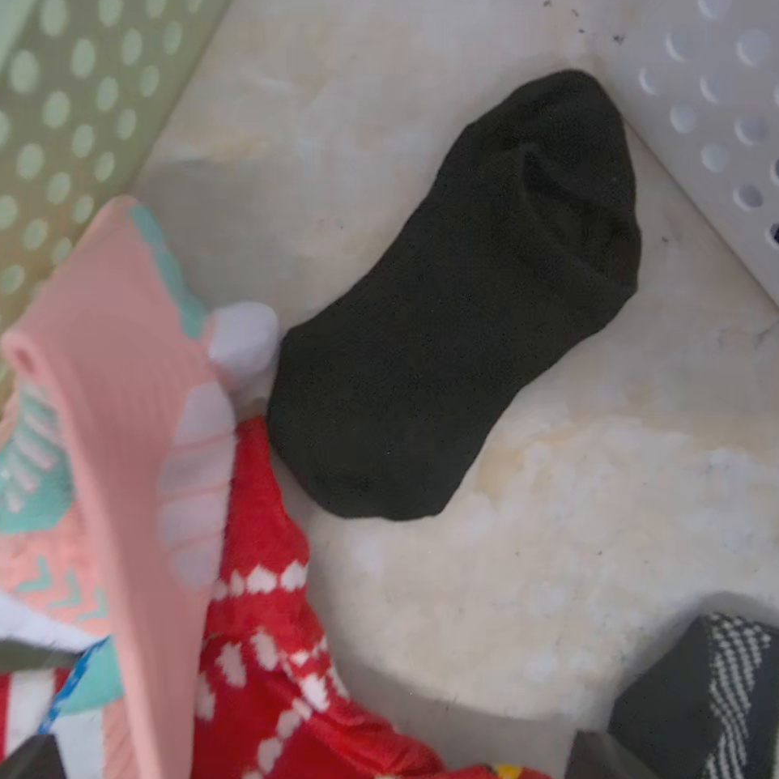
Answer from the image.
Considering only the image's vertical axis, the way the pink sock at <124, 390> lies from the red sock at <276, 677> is up.
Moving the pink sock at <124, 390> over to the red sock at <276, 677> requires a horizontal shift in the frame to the right.
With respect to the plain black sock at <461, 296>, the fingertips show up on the left side of the frame.
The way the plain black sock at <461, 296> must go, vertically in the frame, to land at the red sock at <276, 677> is down.
